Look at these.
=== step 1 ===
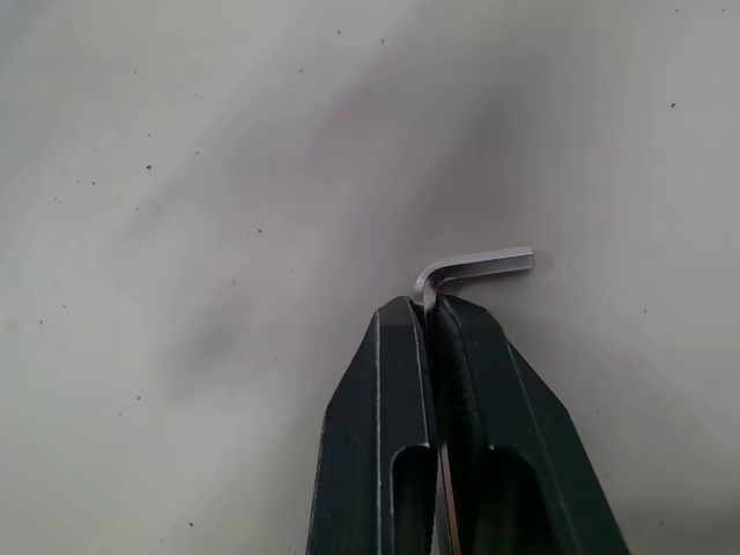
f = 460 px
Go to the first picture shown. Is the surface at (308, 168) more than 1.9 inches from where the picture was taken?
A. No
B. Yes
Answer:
B
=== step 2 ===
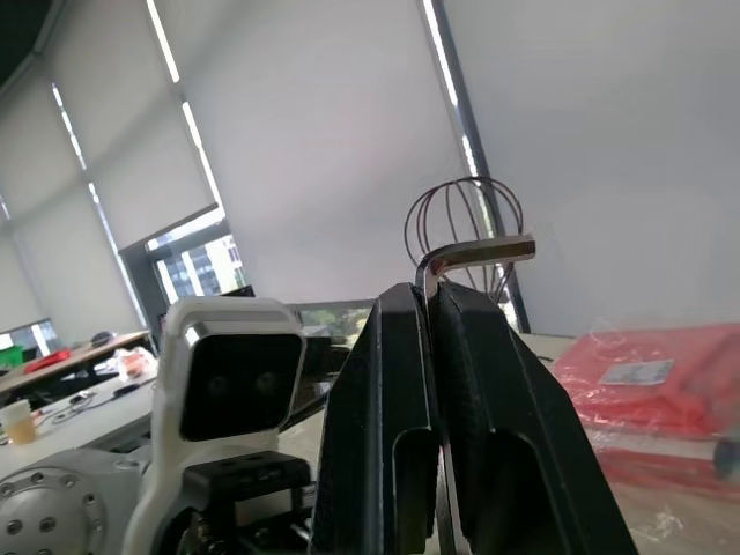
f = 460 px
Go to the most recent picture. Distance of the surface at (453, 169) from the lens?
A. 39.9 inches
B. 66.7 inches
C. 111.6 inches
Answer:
A
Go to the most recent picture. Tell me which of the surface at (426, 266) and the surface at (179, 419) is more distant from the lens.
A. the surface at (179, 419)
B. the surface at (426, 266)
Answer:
A
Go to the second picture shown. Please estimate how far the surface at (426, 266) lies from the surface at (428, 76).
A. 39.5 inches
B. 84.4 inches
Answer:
A
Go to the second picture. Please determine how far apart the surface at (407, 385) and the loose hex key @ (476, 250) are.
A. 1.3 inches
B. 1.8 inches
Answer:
B
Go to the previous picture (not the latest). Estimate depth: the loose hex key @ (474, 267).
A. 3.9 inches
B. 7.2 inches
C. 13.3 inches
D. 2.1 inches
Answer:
A
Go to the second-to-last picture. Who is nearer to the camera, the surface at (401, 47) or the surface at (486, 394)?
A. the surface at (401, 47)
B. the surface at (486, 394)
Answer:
B
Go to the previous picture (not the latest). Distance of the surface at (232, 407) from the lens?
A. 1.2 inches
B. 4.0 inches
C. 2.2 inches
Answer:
B
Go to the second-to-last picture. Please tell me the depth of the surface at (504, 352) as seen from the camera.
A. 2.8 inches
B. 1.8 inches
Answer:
A
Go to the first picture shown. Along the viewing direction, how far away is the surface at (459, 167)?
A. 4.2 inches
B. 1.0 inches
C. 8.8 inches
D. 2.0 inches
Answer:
A
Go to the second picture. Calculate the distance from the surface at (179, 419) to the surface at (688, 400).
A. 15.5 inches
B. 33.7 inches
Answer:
A
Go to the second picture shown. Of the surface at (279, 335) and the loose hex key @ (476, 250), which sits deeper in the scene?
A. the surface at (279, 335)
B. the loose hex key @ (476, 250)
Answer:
A
